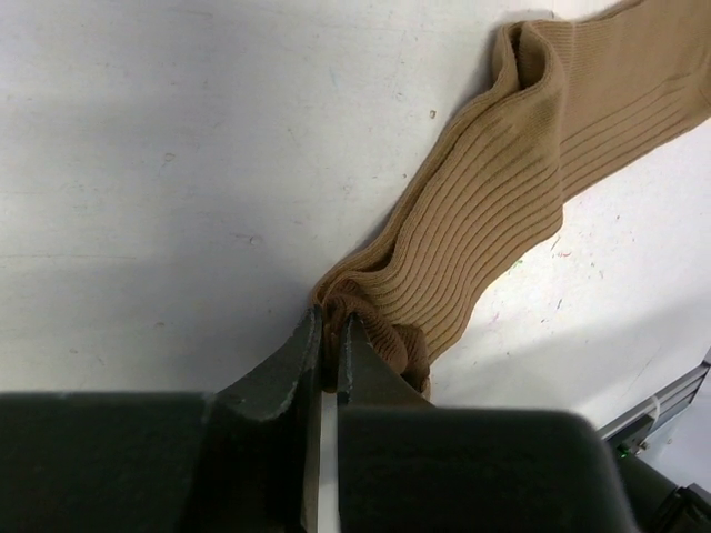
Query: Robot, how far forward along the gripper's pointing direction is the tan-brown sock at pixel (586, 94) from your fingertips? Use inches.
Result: 3.8 in
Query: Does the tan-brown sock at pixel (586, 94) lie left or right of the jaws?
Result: right
